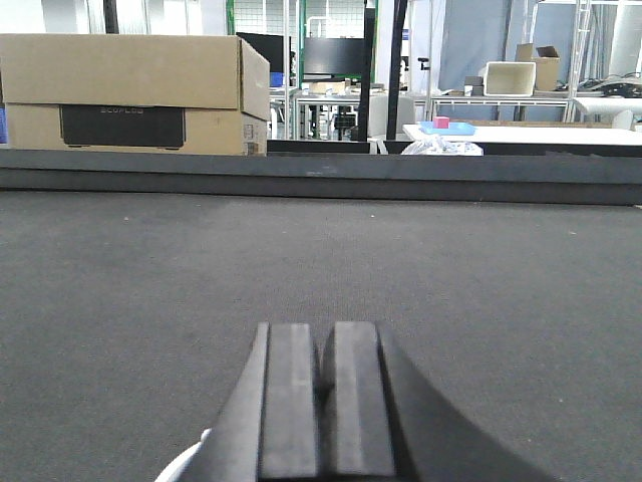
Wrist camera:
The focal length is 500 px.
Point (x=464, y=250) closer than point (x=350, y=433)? no
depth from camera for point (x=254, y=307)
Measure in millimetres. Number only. 504
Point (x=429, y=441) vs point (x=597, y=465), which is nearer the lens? point (x=429, y=441)
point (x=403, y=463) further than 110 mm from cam no
